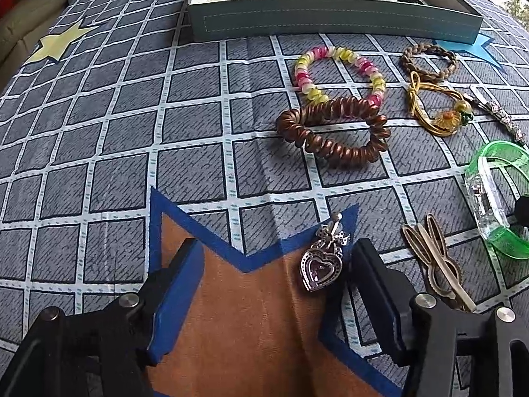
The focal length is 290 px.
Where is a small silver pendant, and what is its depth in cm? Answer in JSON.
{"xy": [319, 263], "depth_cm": 12.1}
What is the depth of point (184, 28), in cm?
24.7
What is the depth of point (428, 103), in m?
0.182
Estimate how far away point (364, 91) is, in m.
0.189
